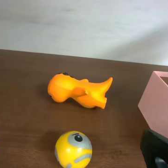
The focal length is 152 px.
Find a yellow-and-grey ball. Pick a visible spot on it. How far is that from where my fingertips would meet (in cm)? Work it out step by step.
Where the fingertips would meet: pixel (68, 138), depth ≈ 9.5 cm
Yellow-and-grey ball: pixel (73, 149), depth ≈ 21.0 cm
Ahead = object depth − fingertip depth = 21.0 − 9.5 = 11.5 cm
Right of the fingertips ≈ 0.5 cm
Down from the fingertips ≈ 5.7 cm
Total distance = √(ahead² + right² + down²) = √(11.5² + 0.5² + 5.7²) = 12.8 cm
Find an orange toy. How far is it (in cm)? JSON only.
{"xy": [79, 91], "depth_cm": 33.0}
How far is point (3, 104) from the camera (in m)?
0.35
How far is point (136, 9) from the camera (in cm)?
51.7
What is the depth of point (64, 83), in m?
0.34
